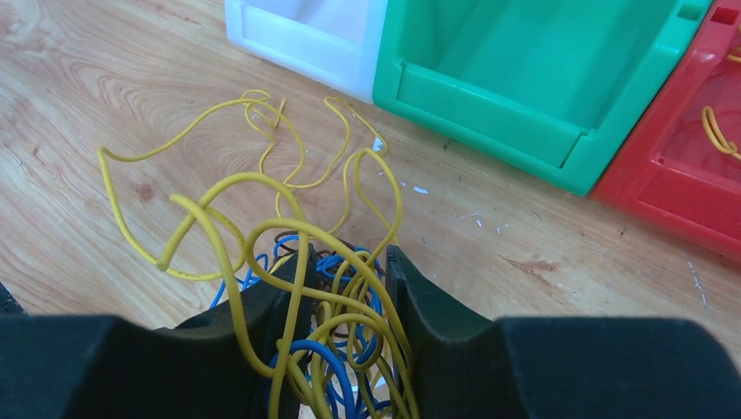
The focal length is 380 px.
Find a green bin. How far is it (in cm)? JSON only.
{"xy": [529, 76], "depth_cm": 22.5}
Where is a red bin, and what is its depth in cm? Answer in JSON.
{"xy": [670, 182], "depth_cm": 15.0}
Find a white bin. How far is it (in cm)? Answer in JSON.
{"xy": [315, 35], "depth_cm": 21.9}
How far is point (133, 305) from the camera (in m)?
0.244
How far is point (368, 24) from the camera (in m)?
0.191
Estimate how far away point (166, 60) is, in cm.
31.1
